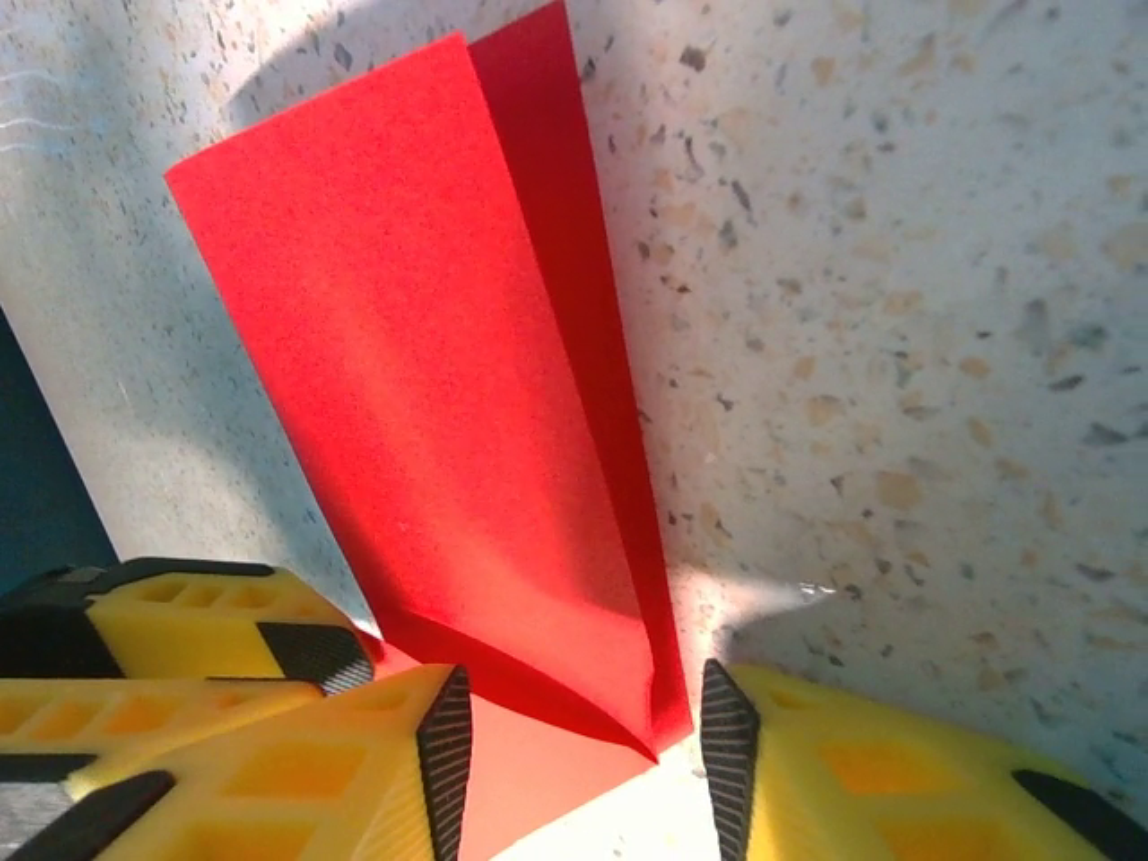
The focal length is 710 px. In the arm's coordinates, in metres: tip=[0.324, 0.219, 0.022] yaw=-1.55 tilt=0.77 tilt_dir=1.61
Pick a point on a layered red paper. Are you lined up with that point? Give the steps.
Layered red paper: pixel (400, 234)
Going straight down, the gripper lands at: (646, 650)
Offset right in the picture ≈ -0.043 m
Offset up in the picture ≈ 0.054 m
Picture right, in the arm's axes = (cos(yaw), sin(yaw)) = (cos(-1.55), sin(-1.55)) = (0.021, -1.000)
Picture up, in the arm's axes = (-sin(yaw), cos(yaw)) = (1.000, 0.021)
Move = offset right · picture right + offset up · picture up = -0.043 · (0.021, -1.000) + 0.054 · (1.000, 0.021) = (0.053, 0.044) m
New position = tip + move = (0.324, 0.219) + (0.053, 0.044) = (0.377, 0.263) m
Distance to move = √(0.053² + 0.044²) = 0.069 m
Lined up (within 0.02 m)? 0.069 ≥ 0.02, so no
